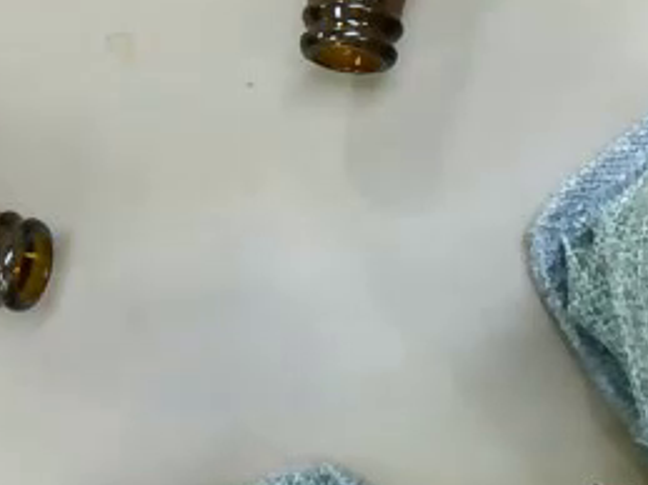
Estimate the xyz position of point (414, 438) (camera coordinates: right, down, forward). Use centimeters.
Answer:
(2.5, 5.3, 24.0)

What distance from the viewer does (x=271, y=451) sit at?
0.798 ft

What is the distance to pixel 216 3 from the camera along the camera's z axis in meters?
0.26

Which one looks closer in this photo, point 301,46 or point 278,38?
point 301,46

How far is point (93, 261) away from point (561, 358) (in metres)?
0.14

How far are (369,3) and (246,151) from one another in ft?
0.18

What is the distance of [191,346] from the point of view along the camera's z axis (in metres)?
0.25

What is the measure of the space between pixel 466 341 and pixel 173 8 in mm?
129

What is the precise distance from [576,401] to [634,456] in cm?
2.2

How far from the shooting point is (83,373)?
0.25 m

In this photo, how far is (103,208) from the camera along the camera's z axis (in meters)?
0.26

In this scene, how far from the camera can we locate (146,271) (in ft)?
0.83

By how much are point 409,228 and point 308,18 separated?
6.3 centimetres

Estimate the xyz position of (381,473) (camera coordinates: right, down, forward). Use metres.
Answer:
(0.016, 0.062, 0.240)

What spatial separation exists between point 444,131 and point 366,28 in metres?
0.04

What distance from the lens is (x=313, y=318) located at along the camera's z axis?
24.7 cm

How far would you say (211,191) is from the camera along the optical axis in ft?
0.84

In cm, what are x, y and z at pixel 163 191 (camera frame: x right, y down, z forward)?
(-4.6, -1.5, 25.6)

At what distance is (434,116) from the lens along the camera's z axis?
0.25 m
